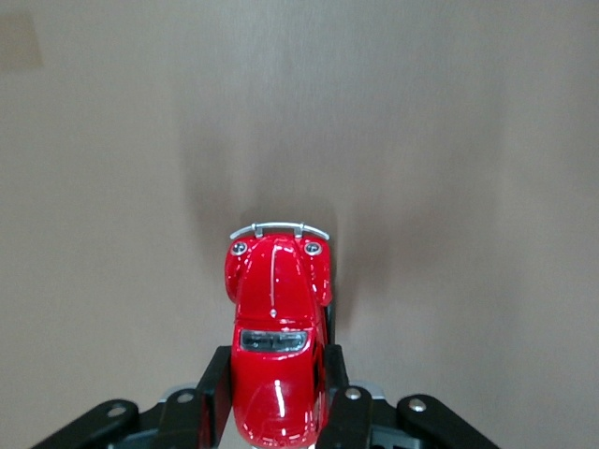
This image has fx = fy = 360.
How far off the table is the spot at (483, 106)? 0.0 centimetres.
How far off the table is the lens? 15.9 centimetres.
